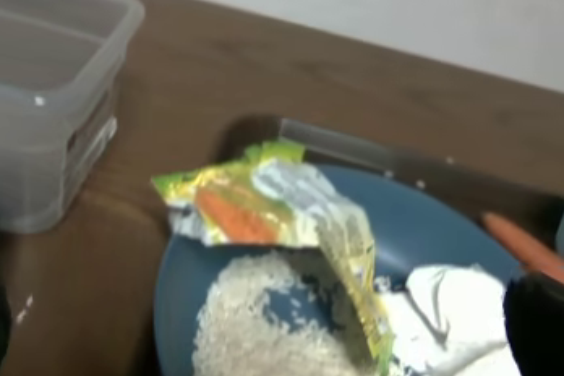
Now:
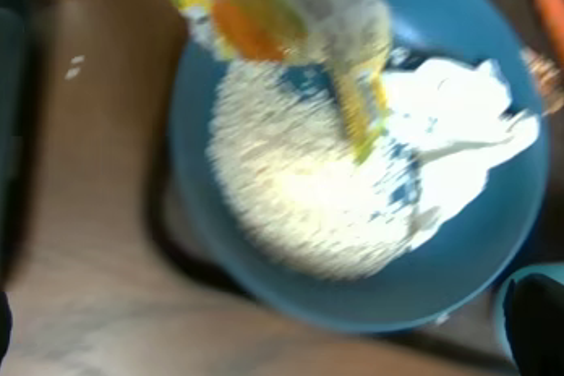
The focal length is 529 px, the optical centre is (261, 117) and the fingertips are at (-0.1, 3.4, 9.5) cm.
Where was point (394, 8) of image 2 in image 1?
[369, 219]
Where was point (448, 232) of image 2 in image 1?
out of view
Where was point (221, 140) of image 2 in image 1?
[209, 374]
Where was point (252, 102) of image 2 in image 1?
[238, 332]
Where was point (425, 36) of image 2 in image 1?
[403, 259]
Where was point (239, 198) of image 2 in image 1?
out of view
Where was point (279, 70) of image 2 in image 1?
[264, 299]
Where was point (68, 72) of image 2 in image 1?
[19, 315]
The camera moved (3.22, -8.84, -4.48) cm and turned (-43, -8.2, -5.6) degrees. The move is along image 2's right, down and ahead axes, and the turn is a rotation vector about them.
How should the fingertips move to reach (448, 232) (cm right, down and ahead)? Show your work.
Match in image 1: out of view, so can't triangulate
Estimated depth: about 30.0 cm
Right of the camera = (x - centre x) * depth / focal length = (448 - 261) * 30.0 / 529 = 10.6 cm
Down from the camera = (y - centre y) * depth / focal length = (232 - 117) * 30.0 / 529 = 6.5 cm
From the fingertips = (right, down, depth) - fingertips = (10.6, 6.5, 30.0) - (-0.1, 3.4, 9.5) = (10.7, 3.1, 20.5) cm
Between the fingers? no
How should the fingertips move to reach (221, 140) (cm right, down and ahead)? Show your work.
Match in image 1: (209, 374)
Lens distortion: small
Corrected for the turn = (209, 374) rotated by (43, 8.2, 5.6) degrees = (285, -48)
Disparity in y = -48 - 140 = -188 px
Pixels from centre = -48 - 117 = -165 px
Depth = (focal length * move down - pixels from centre * move ahead) / disparity = (529 * (-8.84) - (-165) * (-4.48)) / (-188) = (-4676.36 - 739.2) / (-188) = -5415.56 / (-188) = 28.8 cm
Right of the camera = (x - centre x) * depth / focal length = (221 - 261) * 28.8 / 529 = -2.2 cm
Down from the camera = (y - centre y) * depth / focal length = (140 - 117) * 28.8 / 529 = 1.3 cm
From the fingertips = (right, down, depth) - fingertips = (-2.2, 1.3, 28.8) - (-0.1, 3.4, 9.5) = (-2.1, -2.1, 19.3) cm
Between the fingers? no
